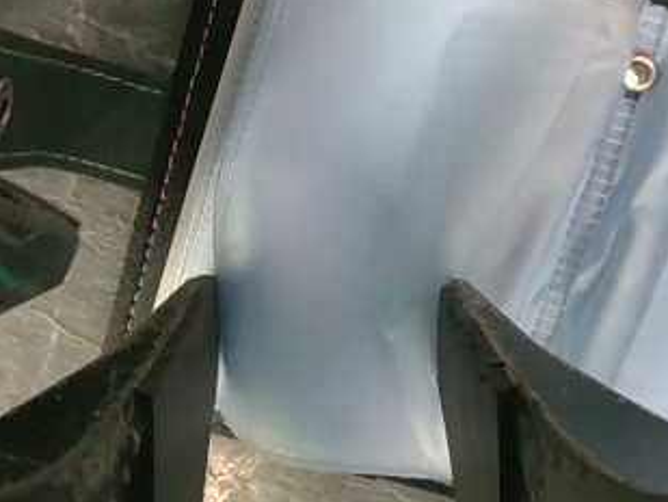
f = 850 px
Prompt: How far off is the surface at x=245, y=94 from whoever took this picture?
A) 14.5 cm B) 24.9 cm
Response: A

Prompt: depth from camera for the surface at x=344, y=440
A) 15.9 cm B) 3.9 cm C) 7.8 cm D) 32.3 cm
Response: A

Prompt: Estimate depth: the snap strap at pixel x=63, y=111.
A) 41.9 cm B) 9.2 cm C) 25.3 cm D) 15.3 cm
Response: D

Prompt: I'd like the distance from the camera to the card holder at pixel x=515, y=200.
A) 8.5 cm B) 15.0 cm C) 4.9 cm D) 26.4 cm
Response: B

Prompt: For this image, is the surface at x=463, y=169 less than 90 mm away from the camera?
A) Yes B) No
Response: B

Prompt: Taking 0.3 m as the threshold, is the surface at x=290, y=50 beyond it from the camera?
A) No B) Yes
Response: A

